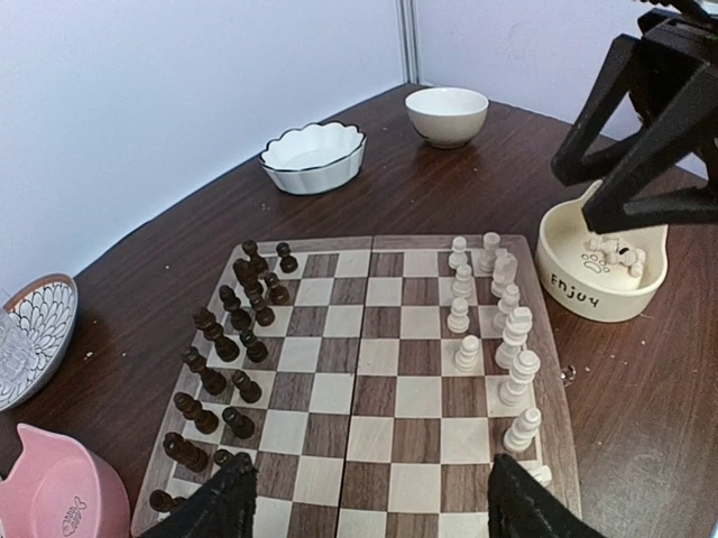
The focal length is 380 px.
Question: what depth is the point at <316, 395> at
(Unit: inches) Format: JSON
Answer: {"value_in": 9.7}

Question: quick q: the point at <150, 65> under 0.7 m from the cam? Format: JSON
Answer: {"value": true}

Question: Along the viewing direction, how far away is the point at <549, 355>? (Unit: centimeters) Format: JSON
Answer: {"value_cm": 24.4}

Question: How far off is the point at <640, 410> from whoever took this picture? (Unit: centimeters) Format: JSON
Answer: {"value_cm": 22.2}

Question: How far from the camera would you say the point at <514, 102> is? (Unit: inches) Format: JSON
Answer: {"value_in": 25.9}

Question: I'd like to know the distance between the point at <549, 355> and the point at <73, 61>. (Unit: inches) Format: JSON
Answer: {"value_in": 24.1}

